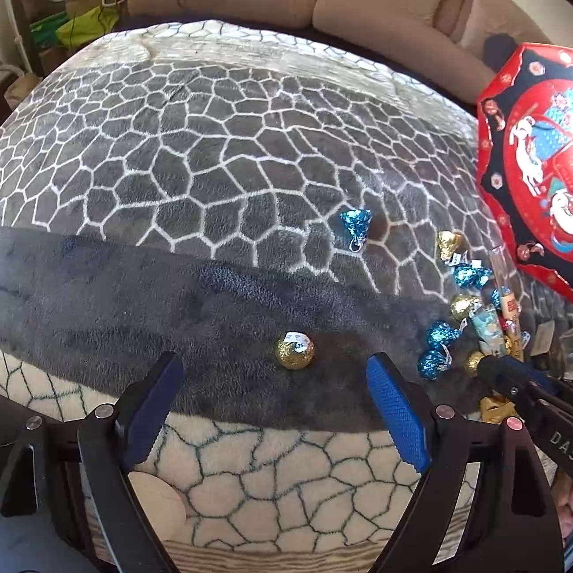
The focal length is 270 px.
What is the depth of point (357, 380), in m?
0.15
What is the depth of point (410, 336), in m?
0.17
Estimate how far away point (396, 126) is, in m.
0.24
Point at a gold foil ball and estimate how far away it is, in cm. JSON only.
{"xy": [293, 349], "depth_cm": 13.6}
